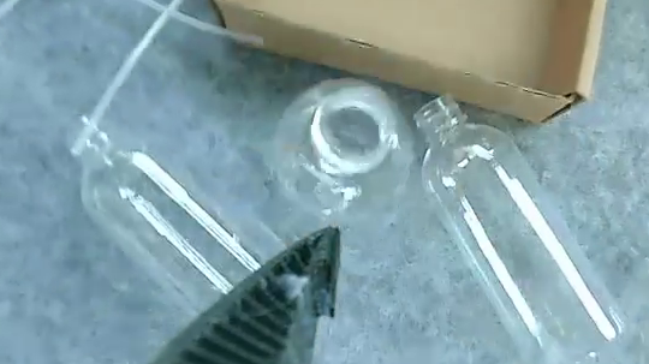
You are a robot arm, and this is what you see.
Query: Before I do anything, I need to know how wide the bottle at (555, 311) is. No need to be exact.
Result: Maybe 2 in.
